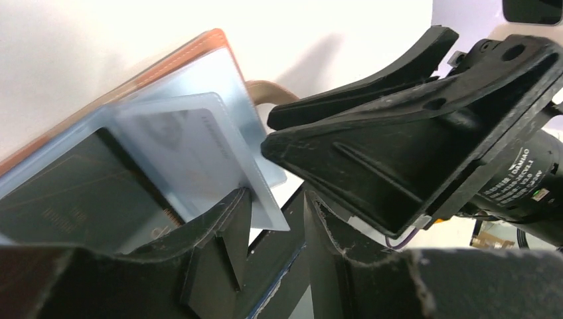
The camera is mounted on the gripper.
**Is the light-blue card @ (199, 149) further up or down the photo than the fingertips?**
Up.

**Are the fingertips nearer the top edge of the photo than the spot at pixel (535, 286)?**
Yes.

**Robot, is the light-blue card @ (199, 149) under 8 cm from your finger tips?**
Yes.

